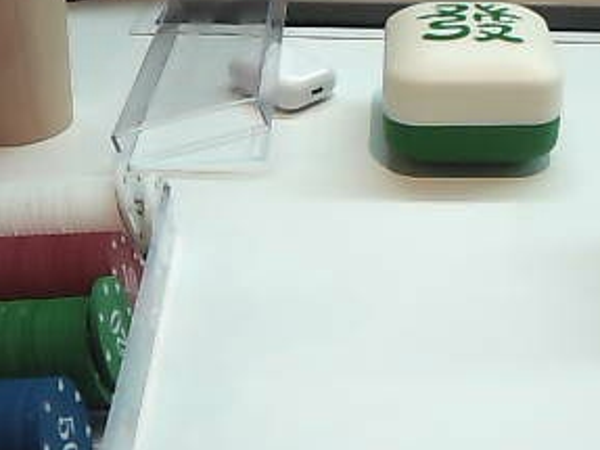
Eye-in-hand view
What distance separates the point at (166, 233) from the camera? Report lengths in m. 0.403 metres.
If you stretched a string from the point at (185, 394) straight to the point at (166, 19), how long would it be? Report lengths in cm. approx 37.0 centimetres
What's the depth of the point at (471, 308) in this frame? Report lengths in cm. Close to 36.9 centimetres.
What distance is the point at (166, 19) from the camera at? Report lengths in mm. Looks like 651 millimetres.
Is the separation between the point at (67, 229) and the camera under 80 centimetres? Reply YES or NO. YES.
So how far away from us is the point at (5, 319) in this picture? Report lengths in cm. 31.4 centimetres from the camera.
